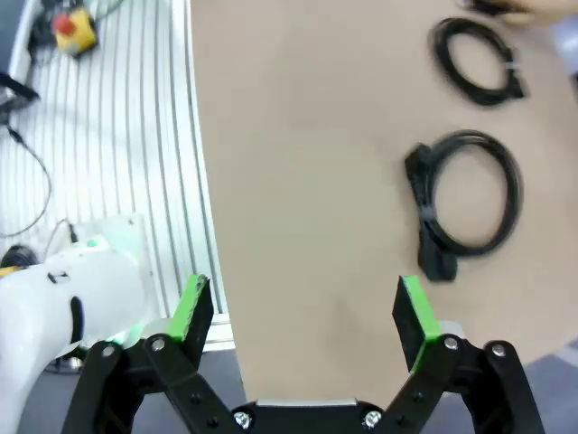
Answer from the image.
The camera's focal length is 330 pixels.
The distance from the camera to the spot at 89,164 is 19.9 in.
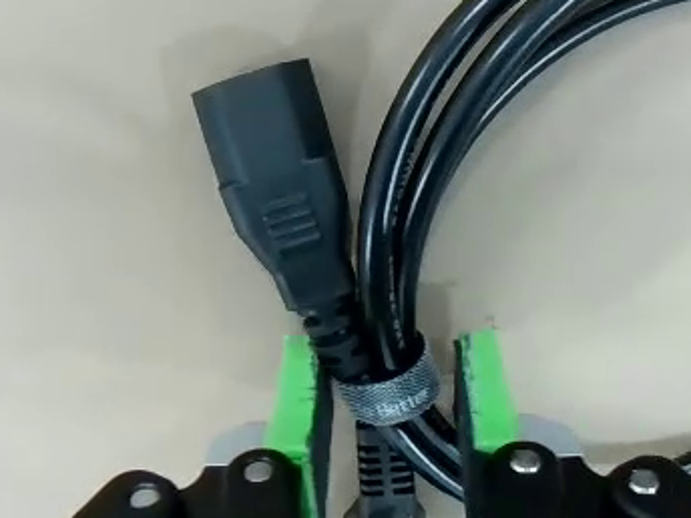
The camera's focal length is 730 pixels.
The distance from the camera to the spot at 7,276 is 6.0 in.
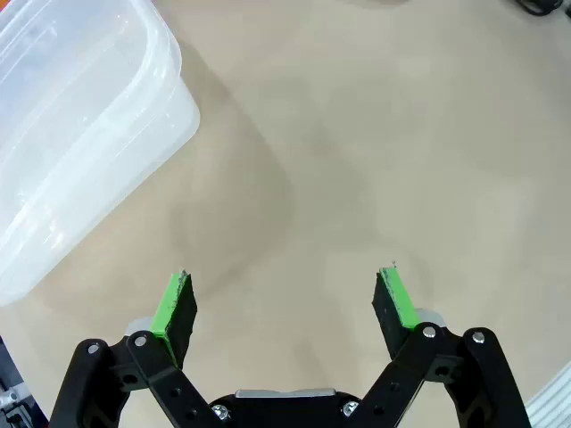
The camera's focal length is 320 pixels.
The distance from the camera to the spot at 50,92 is 10.3 in.
